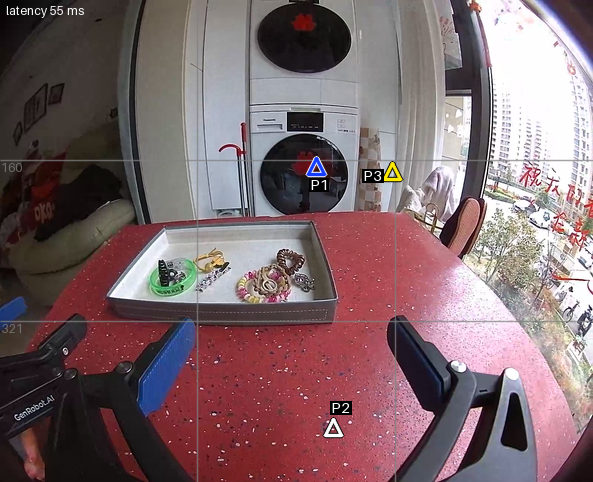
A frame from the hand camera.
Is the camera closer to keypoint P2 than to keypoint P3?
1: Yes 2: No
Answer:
1
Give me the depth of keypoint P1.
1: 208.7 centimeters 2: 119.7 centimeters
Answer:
2
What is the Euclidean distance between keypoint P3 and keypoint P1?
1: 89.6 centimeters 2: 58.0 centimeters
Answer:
2
